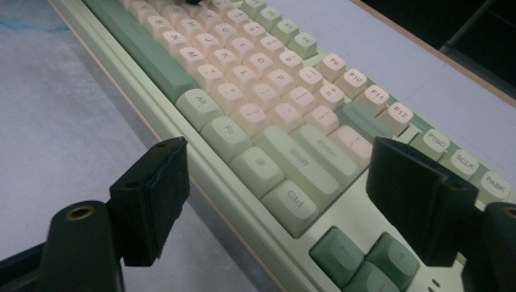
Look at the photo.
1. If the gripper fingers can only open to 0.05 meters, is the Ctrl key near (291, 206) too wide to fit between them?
nope
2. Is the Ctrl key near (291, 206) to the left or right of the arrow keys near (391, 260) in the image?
left
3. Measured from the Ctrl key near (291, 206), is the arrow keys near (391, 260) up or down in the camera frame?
down
